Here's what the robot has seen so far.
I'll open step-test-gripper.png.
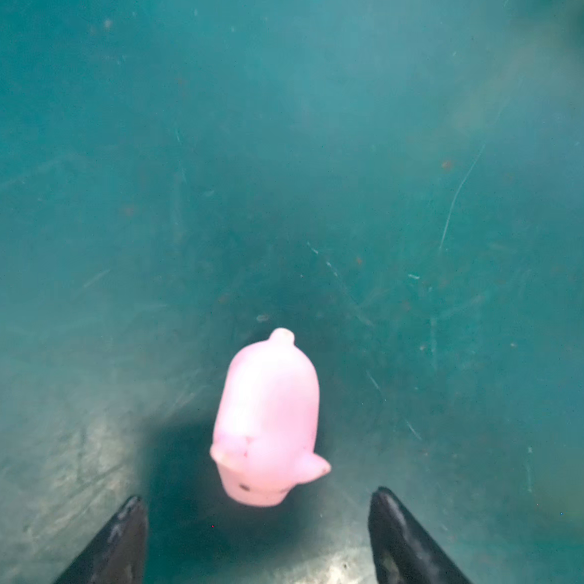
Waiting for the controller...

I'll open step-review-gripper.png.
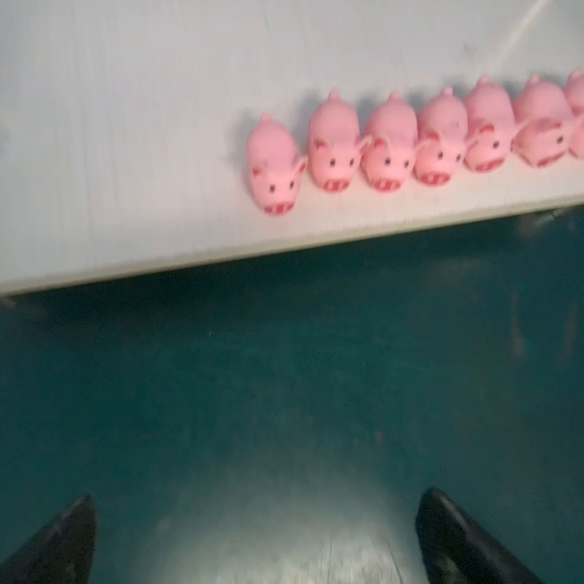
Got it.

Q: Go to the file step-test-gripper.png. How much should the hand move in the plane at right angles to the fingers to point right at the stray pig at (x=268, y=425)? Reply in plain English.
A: Correction is 0.4cm to the right and 2.1cm up.
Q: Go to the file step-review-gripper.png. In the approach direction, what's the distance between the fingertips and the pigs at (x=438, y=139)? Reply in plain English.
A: 15.9cm along the approach axis.
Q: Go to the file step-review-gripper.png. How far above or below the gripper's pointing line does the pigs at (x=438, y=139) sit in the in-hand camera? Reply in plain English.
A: Move 8.3cm up.
